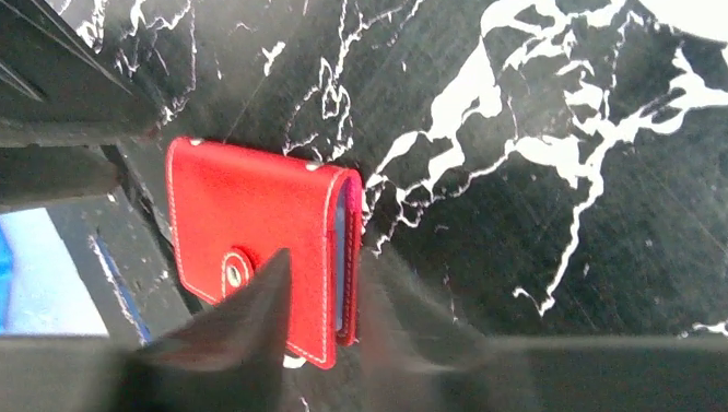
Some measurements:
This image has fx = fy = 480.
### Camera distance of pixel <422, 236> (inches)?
Roughly 6 in from the viewpoint.

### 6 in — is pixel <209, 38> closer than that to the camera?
No.

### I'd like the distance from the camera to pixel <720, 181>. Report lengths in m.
Approximately 0.11 m.

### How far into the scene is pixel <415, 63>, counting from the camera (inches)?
6 in or so.

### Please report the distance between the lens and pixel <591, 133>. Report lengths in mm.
Close to 126 mm.

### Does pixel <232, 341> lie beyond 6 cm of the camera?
Yes.

